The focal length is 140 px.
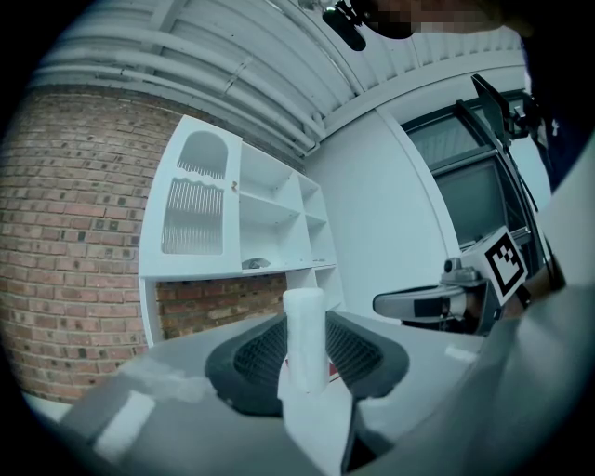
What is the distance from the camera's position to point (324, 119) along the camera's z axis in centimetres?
132.4

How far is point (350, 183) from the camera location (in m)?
1.218

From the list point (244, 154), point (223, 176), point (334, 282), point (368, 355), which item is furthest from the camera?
point (334, 282)

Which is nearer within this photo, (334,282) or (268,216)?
(268,216)

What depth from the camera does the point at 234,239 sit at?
0.450 m

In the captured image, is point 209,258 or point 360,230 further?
point 360,230

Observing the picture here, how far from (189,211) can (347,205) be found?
1.179 meters

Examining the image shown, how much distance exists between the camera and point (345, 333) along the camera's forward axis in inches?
3.02

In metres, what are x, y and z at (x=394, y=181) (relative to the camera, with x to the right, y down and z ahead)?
(0.758, -0.468, 0.961)

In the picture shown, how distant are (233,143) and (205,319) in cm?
83.5

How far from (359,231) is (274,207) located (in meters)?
0.770

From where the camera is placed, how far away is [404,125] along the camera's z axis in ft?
3.411

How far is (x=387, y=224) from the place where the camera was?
98.8 cm

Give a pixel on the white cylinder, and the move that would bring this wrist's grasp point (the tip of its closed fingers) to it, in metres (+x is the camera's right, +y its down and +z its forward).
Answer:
(305, 325), offset (-0.004, 0.013, -0.012)

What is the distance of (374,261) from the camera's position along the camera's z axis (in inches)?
40.56

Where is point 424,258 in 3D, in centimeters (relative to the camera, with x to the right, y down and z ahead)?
(86.9, 13.6, 79.2)

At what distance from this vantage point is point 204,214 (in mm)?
400

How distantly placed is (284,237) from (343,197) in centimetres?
73.8
